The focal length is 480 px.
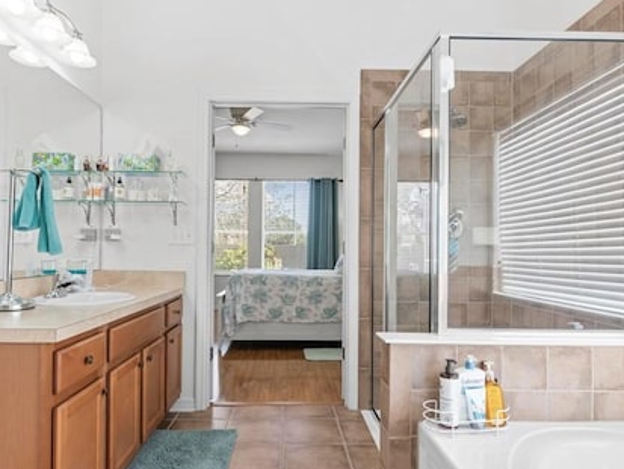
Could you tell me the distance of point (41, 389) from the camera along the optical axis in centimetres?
138

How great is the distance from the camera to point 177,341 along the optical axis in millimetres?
2984

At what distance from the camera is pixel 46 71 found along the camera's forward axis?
250cm

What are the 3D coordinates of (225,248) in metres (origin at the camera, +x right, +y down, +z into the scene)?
(-1.38, 0.24, 7.61)

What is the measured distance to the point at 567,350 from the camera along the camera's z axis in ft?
5.69

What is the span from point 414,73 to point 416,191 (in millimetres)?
577

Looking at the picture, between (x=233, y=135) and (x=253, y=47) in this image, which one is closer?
(x=253, y=47)

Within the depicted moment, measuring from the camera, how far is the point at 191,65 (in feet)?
10.7

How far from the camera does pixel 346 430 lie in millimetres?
2815

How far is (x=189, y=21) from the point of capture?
3264 millimetres

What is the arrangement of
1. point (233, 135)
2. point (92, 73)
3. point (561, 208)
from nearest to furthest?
point (561, 208) < point (92, 73) < point (233, 135)

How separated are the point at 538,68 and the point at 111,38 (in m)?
2.60

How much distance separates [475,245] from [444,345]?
698 millimetres

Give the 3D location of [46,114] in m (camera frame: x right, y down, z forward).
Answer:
(-1.42, -0.64, 2.55)

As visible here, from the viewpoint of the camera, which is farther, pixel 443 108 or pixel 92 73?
pixel 92 73

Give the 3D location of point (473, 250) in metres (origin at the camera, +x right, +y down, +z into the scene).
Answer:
(0.74, 0.08, 2.25)

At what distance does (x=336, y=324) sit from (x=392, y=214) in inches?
93.2

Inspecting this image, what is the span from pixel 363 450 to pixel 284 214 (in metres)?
5.43

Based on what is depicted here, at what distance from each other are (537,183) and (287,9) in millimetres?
1976

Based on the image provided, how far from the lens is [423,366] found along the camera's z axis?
172 centimetres

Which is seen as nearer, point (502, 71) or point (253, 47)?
point (502, 71)

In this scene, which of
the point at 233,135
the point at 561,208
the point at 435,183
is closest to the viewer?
the point at 435,183

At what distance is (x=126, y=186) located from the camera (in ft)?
10.2
